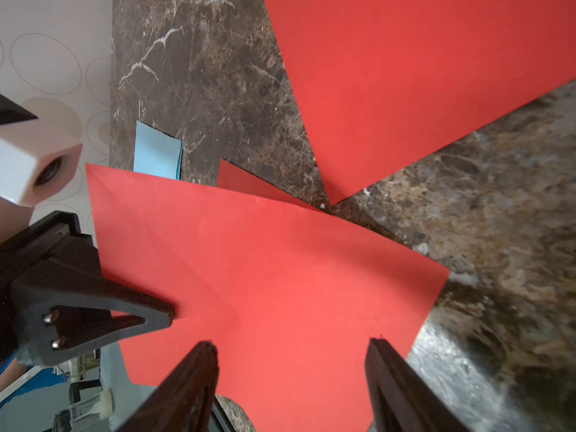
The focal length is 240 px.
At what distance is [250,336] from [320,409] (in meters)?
0.063

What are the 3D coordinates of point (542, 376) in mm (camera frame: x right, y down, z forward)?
(93, 55, 87)

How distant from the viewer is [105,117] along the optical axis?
1.961 feet

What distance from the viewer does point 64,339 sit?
14.8 cm

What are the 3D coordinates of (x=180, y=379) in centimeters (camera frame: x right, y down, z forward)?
(-3.2, 4.5, 7.2)

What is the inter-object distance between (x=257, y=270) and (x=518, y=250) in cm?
13.0

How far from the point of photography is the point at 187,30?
26.8 centimetres

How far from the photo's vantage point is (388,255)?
0.397 ft

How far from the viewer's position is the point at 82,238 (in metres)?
0.170

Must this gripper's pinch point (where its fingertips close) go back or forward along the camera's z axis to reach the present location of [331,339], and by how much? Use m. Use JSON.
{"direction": "forward", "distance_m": 0.051}

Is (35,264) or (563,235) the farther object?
(35,264)

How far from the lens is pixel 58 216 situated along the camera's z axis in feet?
0.582

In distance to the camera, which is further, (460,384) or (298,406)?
(298,406)

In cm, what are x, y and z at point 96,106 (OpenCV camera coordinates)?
(-45.7, -24.5, 58.0)

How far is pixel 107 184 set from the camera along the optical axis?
13.8 cm

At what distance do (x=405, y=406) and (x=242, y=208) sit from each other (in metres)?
0.113

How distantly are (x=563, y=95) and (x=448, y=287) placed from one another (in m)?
0.076

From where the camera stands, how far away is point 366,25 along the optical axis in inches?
4.98

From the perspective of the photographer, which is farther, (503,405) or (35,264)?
(35,264)

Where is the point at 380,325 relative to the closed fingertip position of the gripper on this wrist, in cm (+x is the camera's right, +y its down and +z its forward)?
(4.7, 0.4, 3.1)

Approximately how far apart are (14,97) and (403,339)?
0.768 metres

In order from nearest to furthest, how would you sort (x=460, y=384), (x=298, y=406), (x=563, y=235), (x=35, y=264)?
1. (x=563, y=235)
2. (x=460, y=384)
3. (x=35, y=264)
4. (x=298, y=406)

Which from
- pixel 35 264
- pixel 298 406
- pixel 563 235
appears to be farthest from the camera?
pixel 298 406

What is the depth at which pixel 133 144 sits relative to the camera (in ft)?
1.400

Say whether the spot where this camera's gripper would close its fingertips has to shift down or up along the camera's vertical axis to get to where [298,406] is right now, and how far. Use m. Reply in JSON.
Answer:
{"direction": "down", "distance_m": 0.072}

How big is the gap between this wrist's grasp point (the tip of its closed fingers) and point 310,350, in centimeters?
6.9

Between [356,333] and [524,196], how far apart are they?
9.6cm
